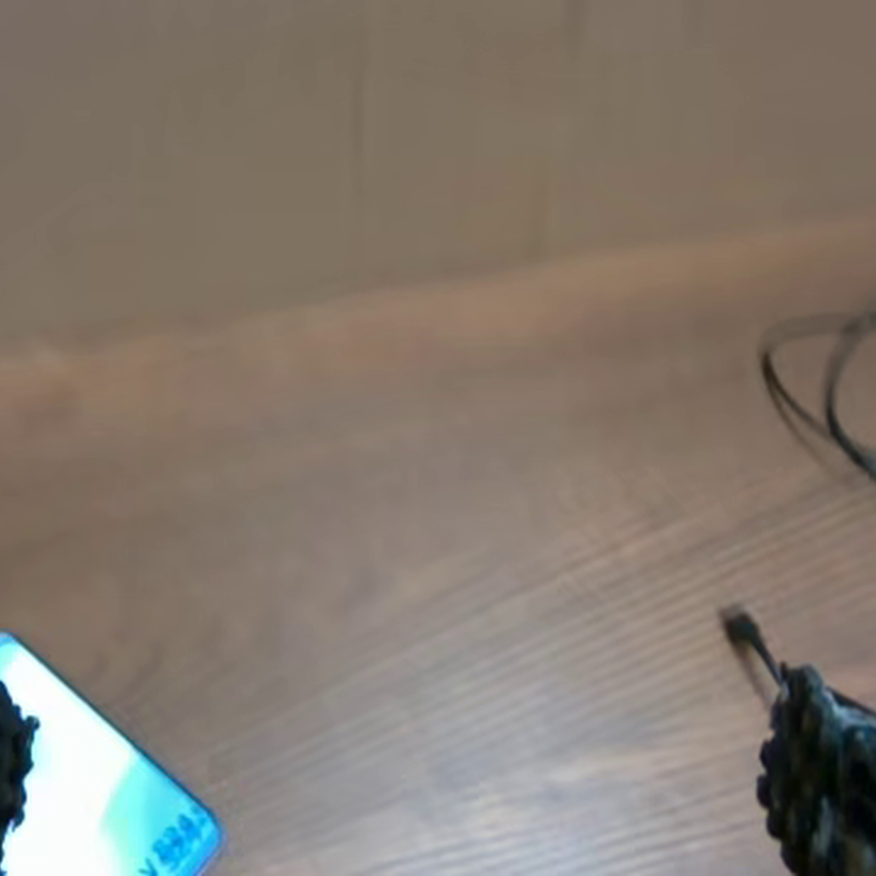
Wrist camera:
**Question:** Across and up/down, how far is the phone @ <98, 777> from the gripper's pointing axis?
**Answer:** Move the gripper 5.4 inches left and 8.8 inches down.

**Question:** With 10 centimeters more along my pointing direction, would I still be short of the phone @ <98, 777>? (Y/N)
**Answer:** Y

